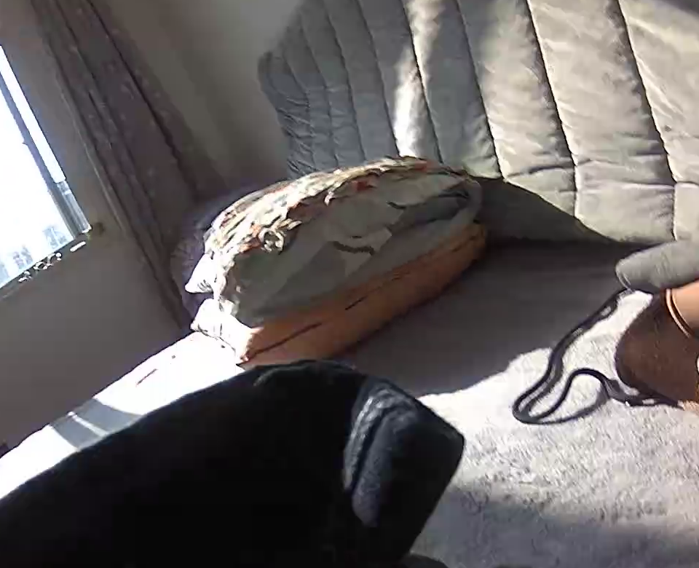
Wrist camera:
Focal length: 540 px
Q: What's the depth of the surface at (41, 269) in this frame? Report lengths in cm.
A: Approx. 225.8 centimetres
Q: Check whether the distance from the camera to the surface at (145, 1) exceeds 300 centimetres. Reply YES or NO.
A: NO
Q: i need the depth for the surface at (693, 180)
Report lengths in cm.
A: Approx. 48.1 centimetres
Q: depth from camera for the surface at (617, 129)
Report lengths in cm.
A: Approx. 55.3 centimetres
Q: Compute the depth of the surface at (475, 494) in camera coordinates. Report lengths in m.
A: Approx. 0.350 metres
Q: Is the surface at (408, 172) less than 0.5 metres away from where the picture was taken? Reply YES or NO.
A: NO
